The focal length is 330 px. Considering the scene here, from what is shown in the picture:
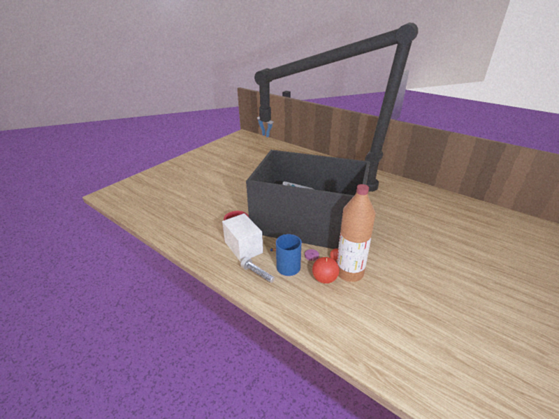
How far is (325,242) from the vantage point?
113.3cm

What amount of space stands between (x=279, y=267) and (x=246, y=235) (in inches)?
5.76

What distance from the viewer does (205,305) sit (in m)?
1.696

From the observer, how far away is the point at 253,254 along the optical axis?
3.623 feet

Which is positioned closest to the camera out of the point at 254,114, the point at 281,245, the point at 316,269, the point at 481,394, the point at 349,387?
the point at 481,394

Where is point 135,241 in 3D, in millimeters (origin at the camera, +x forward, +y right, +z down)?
(2126, -928, 205)

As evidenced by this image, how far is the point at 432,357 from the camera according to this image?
2.646ft

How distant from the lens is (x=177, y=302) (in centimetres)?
171.3

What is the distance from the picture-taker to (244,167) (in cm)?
165.2

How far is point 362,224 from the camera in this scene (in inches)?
34.98

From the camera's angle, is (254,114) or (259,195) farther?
(254,114)

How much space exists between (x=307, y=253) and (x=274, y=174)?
0.391 metres

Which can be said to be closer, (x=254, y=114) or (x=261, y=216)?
(x=261, y=216)

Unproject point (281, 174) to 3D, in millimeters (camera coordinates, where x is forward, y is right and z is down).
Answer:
(1333, 10, -140)

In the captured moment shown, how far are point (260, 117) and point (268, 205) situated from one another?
58.3 centimetres

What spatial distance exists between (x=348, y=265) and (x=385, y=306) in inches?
5.98

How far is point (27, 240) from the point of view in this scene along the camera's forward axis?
2.143 meters
